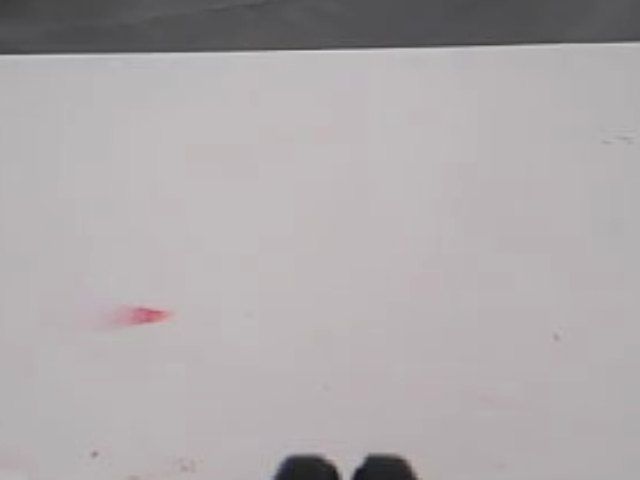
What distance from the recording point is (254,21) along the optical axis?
1294 millimetres

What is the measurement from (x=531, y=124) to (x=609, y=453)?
248mm

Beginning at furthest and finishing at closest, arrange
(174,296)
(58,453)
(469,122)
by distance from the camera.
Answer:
(469,122), (174,296), (58,453)

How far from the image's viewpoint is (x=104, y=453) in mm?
401

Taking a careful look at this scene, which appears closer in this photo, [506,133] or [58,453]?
[58,453]

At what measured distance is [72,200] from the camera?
56.9 cm

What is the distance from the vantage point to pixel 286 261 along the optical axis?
0.497m

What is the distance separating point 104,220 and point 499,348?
0.216 m

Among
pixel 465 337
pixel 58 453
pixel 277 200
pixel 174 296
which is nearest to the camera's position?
pixel 58 453

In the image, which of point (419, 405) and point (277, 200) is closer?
point (419, 405)

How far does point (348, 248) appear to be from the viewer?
1.641 ft

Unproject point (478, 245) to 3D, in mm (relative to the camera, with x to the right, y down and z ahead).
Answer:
(69, 3, 490)

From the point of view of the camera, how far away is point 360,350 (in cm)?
43.5

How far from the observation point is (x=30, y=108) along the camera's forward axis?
2.206ft

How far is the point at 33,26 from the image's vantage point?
1.333 meters

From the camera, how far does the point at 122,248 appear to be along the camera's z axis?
1.713ft

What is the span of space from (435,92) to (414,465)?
0.299 metres

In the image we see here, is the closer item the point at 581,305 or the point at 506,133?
the point at 581,305

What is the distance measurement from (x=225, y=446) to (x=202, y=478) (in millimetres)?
17

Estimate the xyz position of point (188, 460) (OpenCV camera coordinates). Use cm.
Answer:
(-4.6, 7.7, 39.3)

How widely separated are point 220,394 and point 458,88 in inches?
10.99

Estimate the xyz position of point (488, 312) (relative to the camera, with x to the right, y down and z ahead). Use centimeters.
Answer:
(6.7, 2.9, 44.8)

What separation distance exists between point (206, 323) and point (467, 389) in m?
0.116
